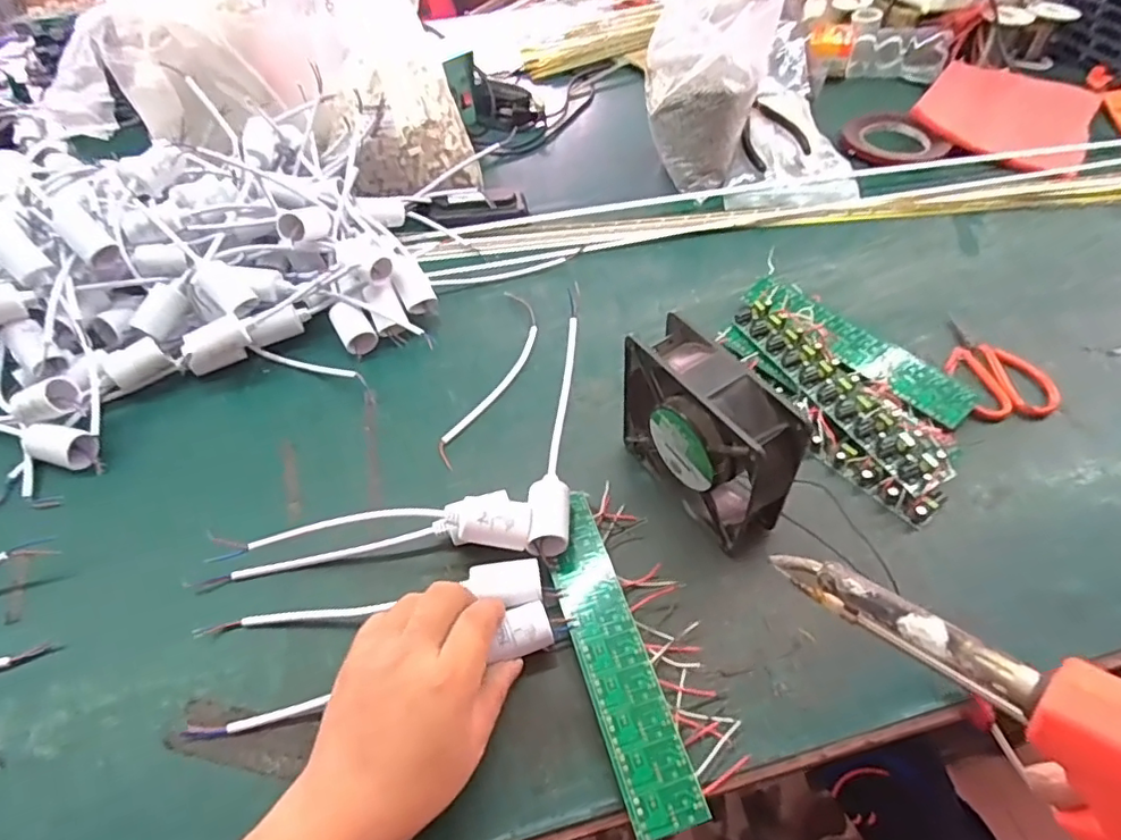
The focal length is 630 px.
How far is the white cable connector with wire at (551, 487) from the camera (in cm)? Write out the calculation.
Endpoints: (570, 290), (559, 555)
True size ≈ 19.8 cm
Size in the image = √((570 - 559)² + (555 - 290)²) = 265 px
Depth = focal length × true size / size in the image = 630 × 19.8 / 265 = 47.1 cm
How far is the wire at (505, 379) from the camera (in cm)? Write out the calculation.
Endpoints: (525, 300), (449, 469)
True size ≈ 15.9 cm
Size in the image = √((525 - 449)² + (469 - 300)²) = 185 px
Depth = focal length × true size / size in the image = 630 × 15.9 / 185 = 54.1 cm
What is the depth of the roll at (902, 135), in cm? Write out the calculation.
Endpoints: (838, 142), (950, 143)
True size ≈ 13.4 cm
Size in the image = √((950 - 838)² + (143 - 142)²) = 112 px
Depth = focal length × true size / size in the image = 630 × 13.4 / 112 = 75.4 cm
